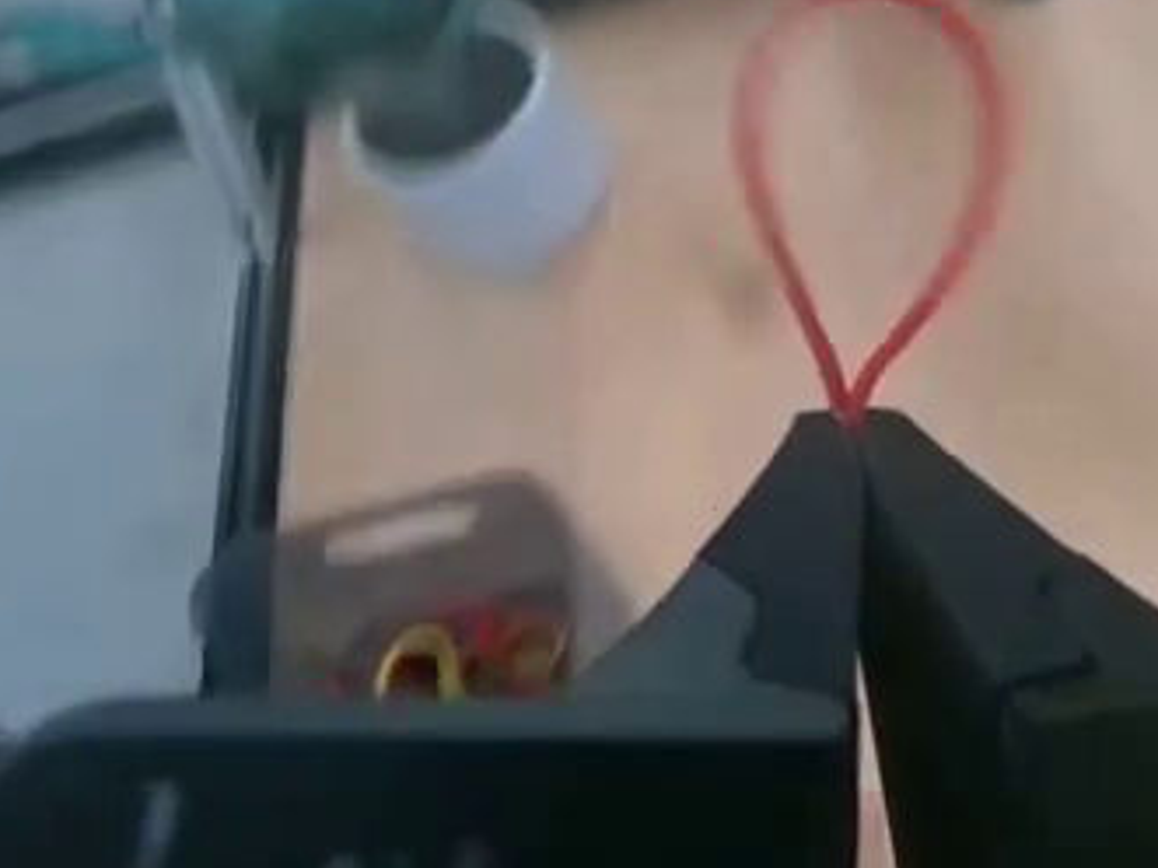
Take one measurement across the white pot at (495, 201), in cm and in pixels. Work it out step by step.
Actual span: about 9.0 cm
Opposite edges: (407, 226), (571, 90)
Apparent span = sqrt((571 - 407)^2 + (226 - 90)^2) = 213 px
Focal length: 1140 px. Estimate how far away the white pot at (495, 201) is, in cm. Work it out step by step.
Distance from the camera = focal length * actual span / apparent span = 1140 * 9.0 / 213 = 48.2 cm
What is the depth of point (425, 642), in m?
0.42
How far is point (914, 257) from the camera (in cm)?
46.3
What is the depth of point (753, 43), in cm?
54.3
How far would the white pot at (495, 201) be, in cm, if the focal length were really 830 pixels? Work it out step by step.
Distance from the camera = focal length * actual span / apparent span = 830 * 9.0 / 213 = 35.1 cm
